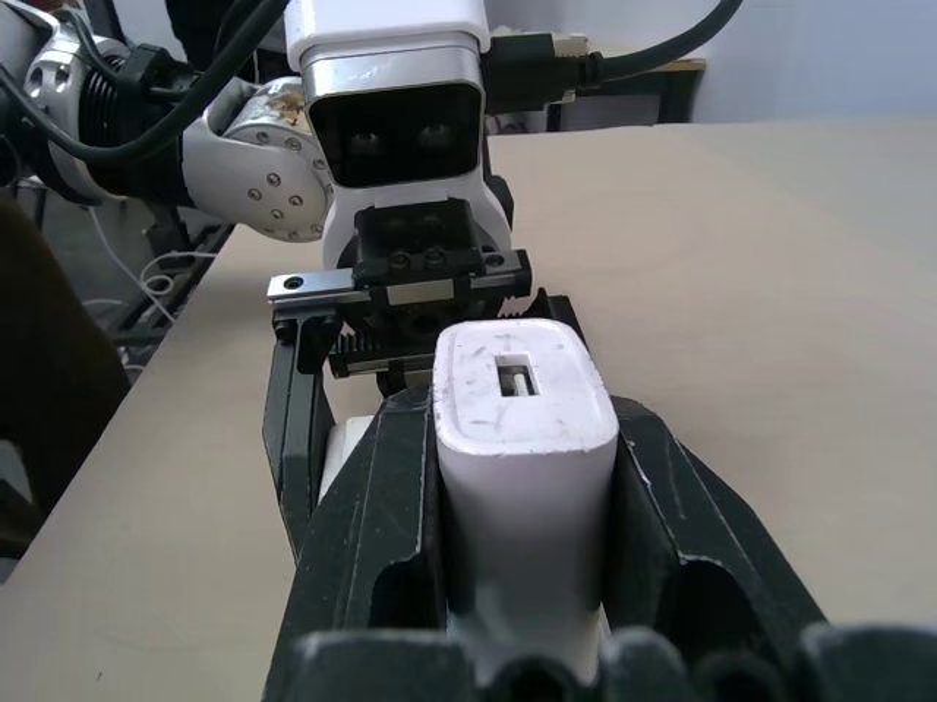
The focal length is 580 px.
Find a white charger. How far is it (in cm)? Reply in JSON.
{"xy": [521, 402], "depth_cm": 7.3}
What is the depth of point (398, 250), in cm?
15.8
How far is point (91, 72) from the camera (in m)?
0.236
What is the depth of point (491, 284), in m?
0.156
